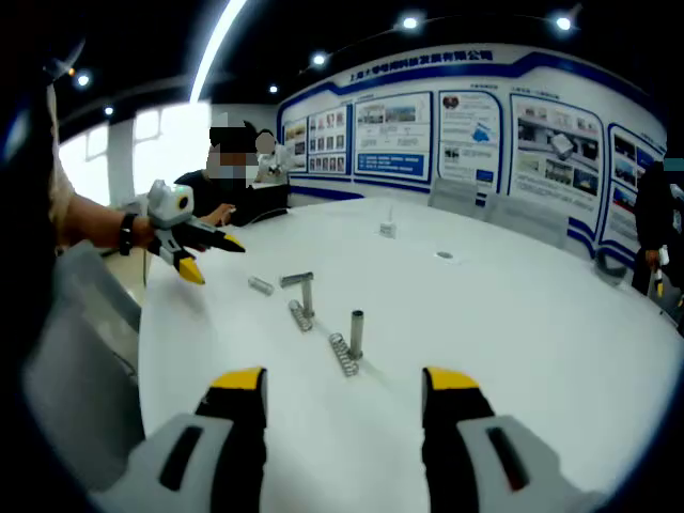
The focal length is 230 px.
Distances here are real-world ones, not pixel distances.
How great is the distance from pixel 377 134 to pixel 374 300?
2.705m

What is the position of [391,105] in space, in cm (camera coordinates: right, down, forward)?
(54.2, -187.4, 211.9)

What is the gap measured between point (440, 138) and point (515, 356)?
2.297 meters

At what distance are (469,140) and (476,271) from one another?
1.943 m

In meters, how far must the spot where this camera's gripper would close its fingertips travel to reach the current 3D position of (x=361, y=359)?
0.102

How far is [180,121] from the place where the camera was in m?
2.783

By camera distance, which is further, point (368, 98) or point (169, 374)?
point (368, 98)

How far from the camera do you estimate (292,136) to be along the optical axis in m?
3.791

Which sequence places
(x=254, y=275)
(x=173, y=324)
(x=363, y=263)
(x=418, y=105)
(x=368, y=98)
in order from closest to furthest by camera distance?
(x=173, y=324) → (x=254, y=275) → (x=363, y=263) → (x=418, y=105) → (x=368, y=98)

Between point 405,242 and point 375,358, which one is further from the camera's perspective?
point 405,242

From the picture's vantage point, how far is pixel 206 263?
1.400ft

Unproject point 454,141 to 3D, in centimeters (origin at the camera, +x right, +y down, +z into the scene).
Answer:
(106.7, -120.4, 177.1)

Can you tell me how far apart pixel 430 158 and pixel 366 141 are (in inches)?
37.53

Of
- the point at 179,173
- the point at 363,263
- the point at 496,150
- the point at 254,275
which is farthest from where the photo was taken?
the point at 179,173

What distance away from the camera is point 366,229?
653mm

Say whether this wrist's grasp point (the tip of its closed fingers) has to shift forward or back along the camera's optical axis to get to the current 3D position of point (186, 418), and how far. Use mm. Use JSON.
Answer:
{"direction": "back", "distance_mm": 77}

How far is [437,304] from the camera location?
31.0cm

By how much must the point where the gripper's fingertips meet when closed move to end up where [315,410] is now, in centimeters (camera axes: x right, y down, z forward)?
(-2.9, 6.3, 3.7)

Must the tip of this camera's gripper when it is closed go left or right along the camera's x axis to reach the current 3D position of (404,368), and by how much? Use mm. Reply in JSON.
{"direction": "right", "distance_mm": 56}

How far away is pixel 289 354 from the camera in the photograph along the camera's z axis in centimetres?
22.3

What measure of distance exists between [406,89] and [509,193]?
1.590 metres

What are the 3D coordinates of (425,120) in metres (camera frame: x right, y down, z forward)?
(0.845, -1.521, 1.902)

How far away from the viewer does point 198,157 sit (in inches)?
131.75

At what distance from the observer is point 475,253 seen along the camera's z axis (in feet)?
1.657

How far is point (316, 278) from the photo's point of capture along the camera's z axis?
0.378 metres

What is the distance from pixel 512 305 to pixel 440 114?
7.395 ft

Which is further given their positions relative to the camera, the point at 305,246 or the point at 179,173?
the point at 179,173
